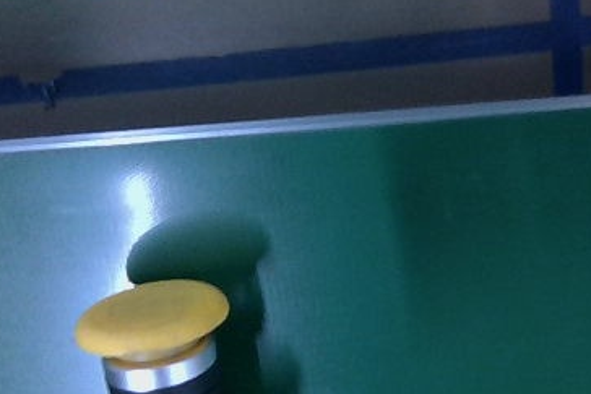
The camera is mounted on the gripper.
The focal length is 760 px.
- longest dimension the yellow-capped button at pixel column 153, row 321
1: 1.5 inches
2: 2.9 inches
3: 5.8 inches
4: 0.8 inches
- 1
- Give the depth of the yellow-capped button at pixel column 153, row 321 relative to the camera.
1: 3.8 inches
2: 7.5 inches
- 2
